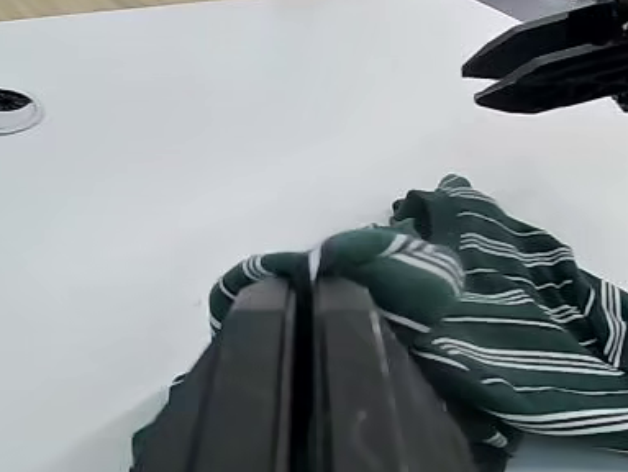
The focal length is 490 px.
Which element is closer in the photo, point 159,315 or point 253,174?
point 159,315

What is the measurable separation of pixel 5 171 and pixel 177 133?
0.358 feet

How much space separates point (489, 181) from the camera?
38.5 centimetres

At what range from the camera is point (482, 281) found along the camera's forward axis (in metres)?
0.278

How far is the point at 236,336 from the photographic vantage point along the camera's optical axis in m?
0.073

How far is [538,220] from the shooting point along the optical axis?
0.361m

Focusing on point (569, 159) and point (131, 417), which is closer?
point (131, 417)

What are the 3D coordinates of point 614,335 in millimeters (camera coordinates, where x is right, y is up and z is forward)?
(156, -52, 268)

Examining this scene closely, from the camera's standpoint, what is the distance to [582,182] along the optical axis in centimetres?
41.5

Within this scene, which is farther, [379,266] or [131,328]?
[131,328]

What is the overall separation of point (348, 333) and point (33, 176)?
27.0 cm

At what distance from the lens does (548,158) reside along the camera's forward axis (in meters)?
0.433

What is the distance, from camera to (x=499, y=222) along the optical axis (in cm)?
31.9

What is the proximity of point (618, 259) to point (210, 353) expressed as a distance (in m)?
0.355

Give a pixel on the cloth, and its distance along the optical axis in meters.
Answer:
(523, 335), 0.256 meters

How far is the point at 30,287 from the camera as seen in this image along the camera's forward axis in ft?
0.746

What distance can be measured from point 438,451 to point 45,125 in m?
0.329

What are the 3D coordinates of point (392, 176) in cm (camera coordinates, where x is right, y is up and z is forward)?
(5.7, 4.3, 36.2)
